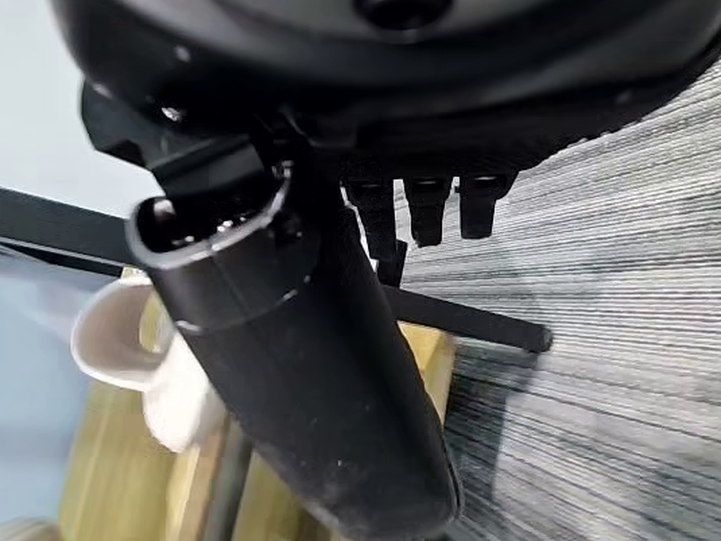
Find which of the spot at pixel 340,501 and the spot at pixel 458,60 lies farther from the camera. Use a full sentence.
Between the spot at pixel 340,501 and the spot at pixel 458,60, the greater distance from the camera belongs to the spot at pixel 340,501.
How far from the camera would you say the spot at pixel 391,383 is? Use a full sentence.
From where the picture was taken, the spot at pixel 391,383 is about 2.9 inches away.
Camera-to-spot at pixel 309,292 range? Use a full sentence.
The depth of the spot at pixel 309,292 is 2.5 inches.
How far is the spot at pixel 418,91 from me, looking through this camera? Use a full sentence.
The estimated depth of the spot at pixel 418,91 from the camera is 1.9 inches.
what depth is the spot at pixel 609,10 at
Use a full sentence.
From the viewpoint of this photo, the spot at pixel 609,10 is 1.6 inches away.
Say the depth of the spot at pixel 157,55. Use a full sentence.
The range from the camera to the spot at pixel 157,55 is 1.8 inches.
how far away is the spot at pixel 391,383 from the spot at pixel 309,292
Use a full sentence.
In the real scene, the spot at pixel 309,292 and the spot at pixel 391,383 are separated by 1.0 inches, point to point.
